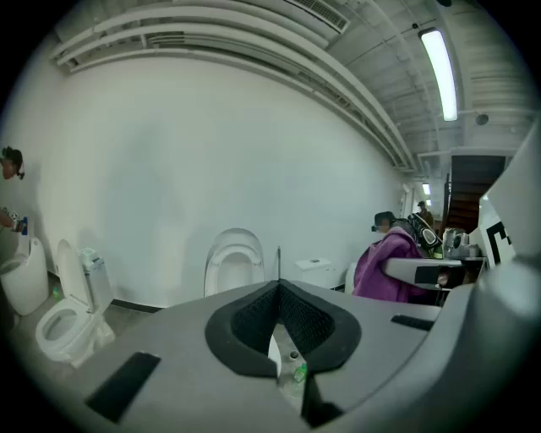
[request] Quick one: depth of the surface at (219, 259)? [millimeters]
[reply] 724 mm
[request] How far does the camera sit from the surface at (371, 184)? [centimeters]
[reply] 192.1 cm
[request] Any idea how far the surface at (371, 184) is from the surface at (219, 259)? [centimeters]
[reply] 250.1 cm
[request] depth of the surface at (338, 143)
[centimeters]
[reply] 151.5 cm
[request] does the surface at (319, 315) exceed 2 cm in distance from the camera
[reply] Yes
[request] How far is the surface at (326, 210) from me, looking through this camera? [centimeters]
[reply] 150.4 cm
